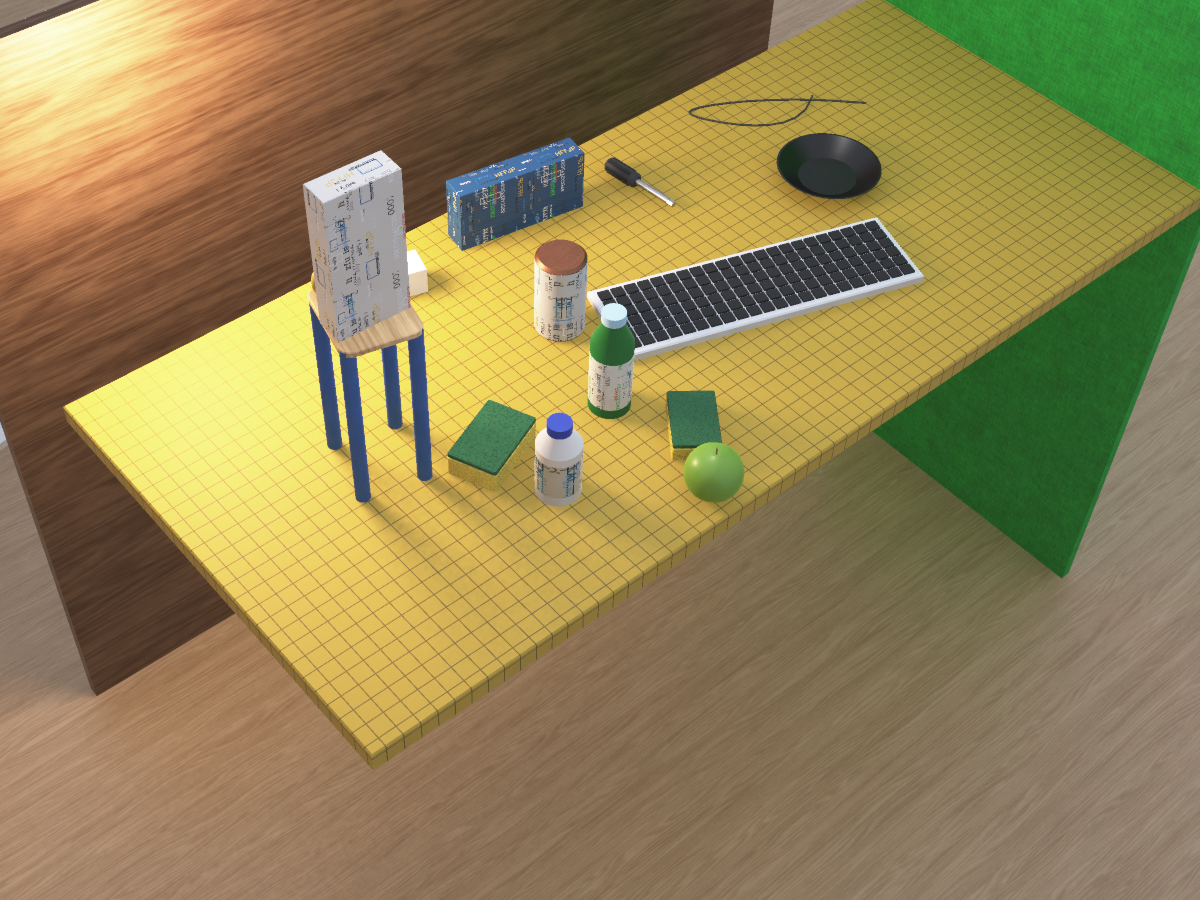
Measured from the camera, the sponge seen at x=491, y=445 is 2.0 meters away.
The camera sees the bottle seen at x=611, y=364 at a depth of 2.0 meters.
From the look of it, the surface at x=782, y=168 is 2.4 meters from the camera.
The real-world distance between the surface at x=847, y=260 and the can seen at x=560, y=290 is approximately 0.4 meters.
Seen from the camera, the can seen at x=560, y=290 lies at a depth of 2.1 meters.
From the lens, the surface at x=847, y=260 is about 2.2 meters away.
The photo places the surface at x=602, y=874 at a depth of 2.6 meters.
